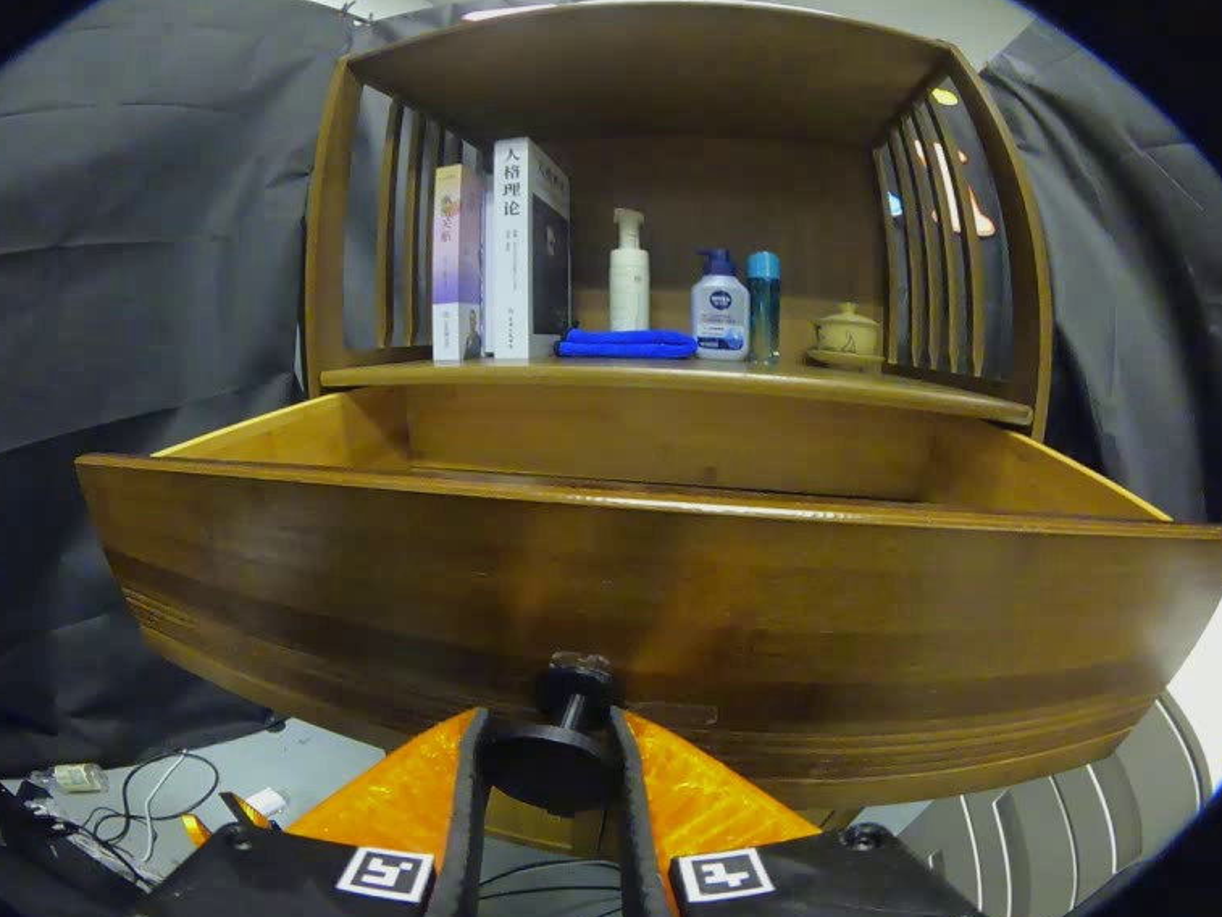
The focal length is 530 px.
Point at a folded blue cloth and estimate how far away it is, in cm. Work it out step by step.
Pixel: (628, 343)
Endpoints: (559, 343), (698, 346)
Size in the image = √((698 − 559)² + (346 − 343)²) = 139 px
Actual size ≈ 13.7 cm
Depth = focal length × actual size / size in the image = 530 × 13.7 / 139 = 52.2 cm
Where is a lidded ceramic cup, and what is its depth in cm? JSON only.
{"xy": [848, 336], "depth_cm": 47.2}
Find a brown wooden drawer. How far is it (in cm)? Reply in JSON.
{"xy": [644, 599], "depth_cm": 13.9}
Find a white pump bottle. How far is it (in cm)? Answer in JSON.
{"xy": [628, 272], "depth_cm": 51.9}
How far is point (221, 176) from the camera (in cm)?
66.5
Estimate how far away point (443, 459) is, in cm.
50.2
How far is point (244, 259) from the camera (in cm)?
75.1
